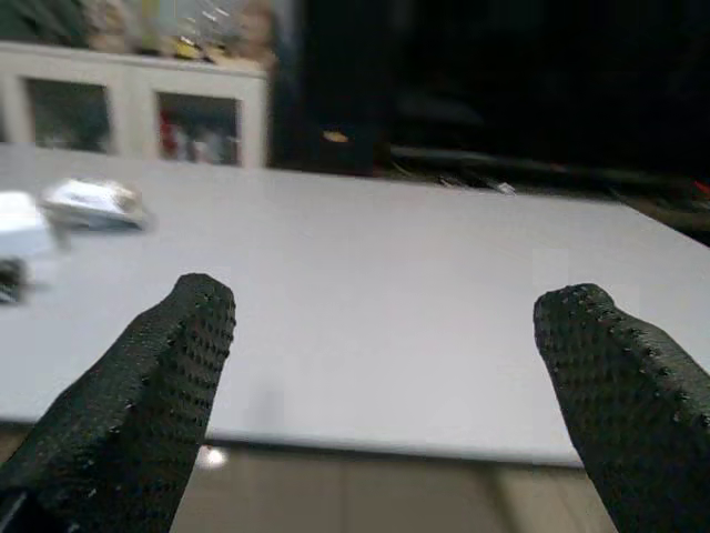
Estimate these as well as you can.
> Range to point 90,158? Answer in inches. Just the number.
34.4
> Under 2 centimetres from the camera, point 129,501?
no
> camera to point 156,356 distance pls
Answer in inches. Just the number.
2.6
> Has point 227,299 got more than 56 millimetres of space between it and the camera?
yes
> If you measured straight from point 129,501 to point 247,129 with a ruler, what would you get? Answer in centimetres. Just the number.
127.1
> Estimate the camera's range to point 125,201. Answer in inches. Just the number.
21.2
